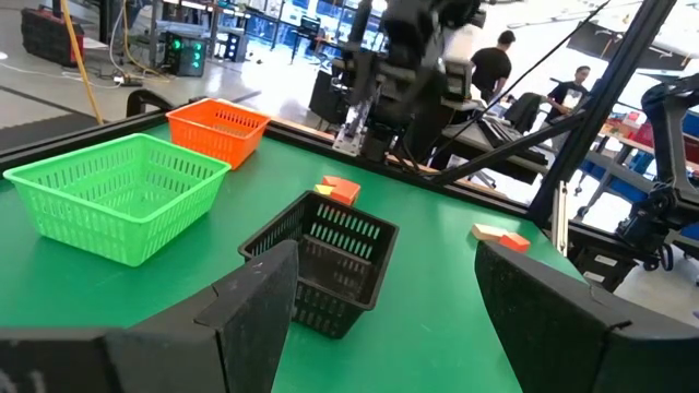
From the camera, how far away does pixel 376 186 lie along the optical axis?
0.636 meters

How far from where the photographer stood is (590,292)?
7.1 cm

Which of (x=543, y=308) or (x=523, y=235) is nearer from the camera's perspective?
(x=543, y=308)

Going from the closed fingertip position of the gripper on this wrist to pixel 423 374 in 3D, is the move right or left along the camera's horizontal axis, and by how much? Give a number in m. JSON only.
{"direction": "right", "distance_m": 0.047}

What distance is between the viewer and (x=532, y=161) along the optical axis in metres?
0.855

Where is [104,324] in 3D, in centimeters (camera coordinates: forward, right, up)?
(24.1, -17.1, -8.6)

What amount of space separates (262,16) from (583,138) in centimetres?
468.1

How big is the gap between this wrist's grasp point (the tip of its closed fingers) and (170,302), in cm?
23.2

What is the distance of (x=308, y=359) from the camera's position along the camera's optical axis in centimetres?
26.6

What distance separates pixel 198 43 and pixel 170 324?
4736 millimetres

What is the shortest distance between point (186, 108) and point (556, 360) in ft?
1.837

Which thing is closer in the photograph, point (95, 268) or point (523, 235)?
point (95, 268)

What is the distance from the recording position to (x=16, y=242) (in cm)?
28.1

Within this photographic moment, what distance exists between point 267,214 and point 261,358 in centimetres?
37.2

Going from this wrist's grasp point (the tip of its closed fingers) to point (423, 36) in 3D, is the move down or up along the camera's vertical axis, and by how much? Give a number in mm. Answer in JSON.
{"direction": "up", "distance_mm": 220}

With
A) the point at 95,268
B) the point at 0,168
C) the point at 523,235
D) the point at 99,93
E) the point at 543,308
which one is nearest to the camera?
the point at 543,308

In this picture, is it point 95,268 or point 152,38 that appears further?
point 152,38

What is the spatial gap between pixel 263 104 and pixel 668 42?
3706 millimetres

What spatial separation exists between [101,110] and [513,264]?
3238mm

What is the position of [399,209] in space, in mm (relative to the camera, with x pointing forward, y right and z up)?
(576, 76, -16)

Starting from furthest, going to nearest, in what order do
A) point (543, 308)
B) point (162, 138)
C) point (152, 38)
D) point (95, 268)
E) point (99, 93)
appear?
1. point (152, 38)
2. point (99, 93)
3. point (162, 138)
4. point (95, 268)
5. point (543, 308)

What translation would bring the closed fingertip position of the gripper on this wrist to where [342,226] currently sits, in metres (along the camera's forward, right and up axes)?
(0.290, -0.021, -0.011)

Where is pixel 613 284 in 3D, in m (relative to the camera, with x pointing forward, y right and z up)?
(0.728, 0.543, -0.177)

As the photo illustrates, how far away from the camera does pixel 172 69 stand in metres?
4.046

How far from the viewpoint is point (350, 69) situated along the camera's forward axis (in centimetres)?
49.7

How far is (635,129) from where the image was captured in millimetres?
2598

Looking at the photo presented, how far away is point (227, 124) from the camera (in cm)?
60.0
